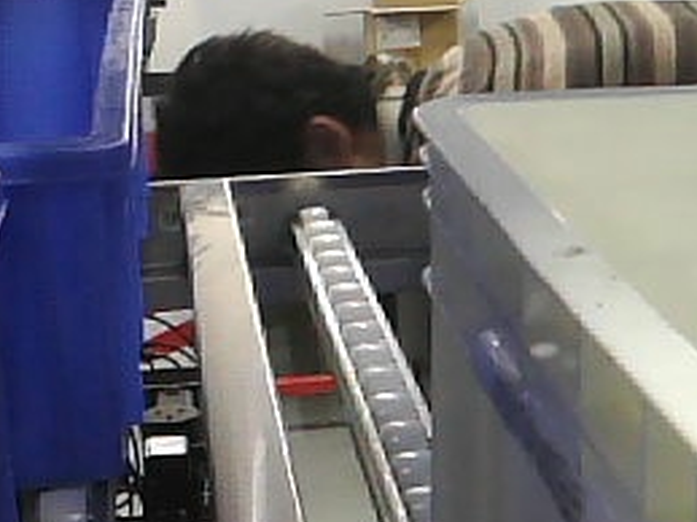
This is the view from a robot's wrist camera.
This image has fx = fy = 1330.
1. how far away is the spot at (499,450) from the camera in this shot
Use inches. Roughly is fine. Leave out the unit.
13
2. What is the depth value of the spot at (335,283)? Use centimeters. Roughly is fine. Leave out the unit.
100
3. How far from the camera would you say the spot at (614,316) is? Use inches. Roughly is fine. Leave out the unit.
9
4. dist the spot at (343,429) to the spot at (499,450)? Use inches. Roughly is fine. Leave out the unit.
19
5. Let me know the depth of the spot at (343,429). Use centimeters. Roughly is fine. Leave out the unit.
79
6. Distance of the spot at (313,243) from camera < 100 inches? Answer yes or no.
yes
